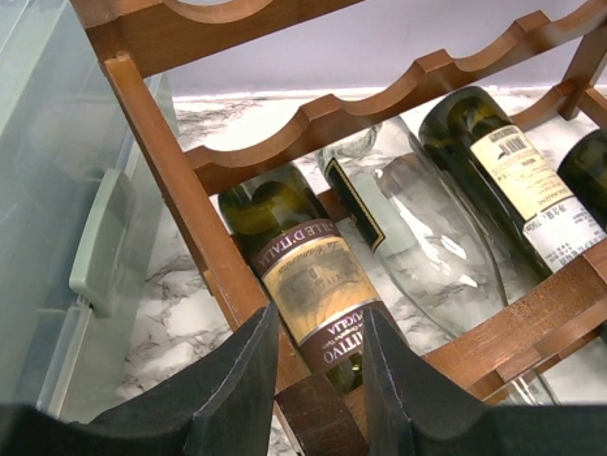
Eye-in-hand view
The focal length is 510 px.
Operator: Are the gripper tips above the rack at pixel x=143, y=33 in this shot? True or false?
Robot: False.
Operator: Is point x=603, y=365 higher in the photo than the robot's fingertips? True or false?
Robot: False.
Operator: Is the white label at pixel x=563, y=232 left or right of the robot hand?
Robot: right
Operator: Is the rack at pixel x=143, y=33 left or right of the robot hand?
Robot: left
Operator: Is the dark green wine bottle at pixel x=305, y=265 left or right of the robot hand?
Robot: left
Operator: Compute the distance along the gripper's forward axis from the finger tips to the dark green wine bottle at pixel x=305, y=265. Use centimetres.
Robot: 14.5
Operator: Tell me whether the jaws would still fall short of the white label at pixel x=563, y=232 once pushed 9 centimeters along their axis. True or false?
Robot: True.
